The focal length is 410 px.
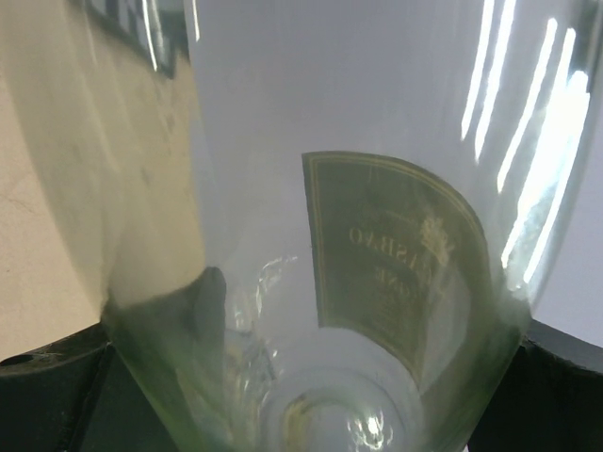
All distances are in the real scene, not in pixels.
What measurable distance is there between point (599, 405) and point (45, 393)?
8.0 centimetres

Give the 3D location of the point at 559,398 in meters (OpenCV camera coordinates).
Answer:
(0.043, 0.029, 0.065)

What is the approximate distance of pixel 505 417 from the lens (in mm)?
86

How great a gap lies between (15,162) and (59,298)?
13.9 cm

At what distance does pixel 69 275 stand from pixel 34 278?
0.148 feet

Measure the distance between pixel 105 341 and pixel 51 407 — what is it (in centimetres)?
2.5

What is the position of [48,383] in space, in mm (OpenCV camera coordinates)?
(-37, 23, 61)

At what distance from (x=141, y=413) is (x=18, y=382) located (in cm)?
4.1

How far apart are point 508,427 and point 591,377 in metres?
0.034

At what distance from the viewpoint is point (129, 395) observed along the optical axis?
0.084m

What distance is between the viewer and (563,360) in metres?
0.068

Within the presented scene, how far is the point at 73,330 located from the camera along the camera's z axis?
444mm

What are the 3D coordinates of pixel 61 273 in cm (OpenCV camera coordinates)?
(-24.6, 4.9, 43.2)

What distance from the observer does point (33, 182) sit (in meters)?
0.401

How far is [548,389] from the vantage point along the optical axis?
69 millimetres

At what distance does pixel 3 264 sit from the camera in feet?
1.196

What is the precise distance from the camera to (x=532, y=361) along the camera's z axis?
7.5 cm

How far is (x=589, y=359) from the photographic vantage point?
0.231ft
